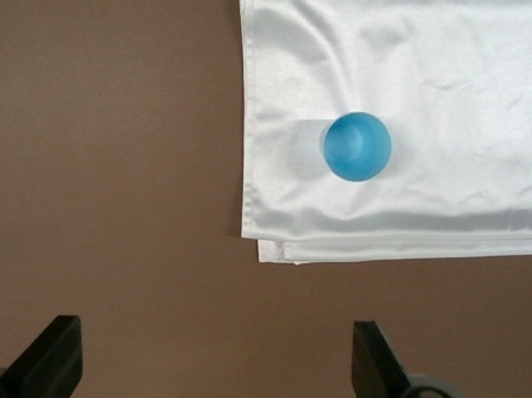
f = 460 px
- breadth of the blue cup: 72mm
- far object the white cloth vs the blue cup: the white cloth
- Euclidean distance the blue cup @ 356,143 to the white cloth @ 490,73: 225mm
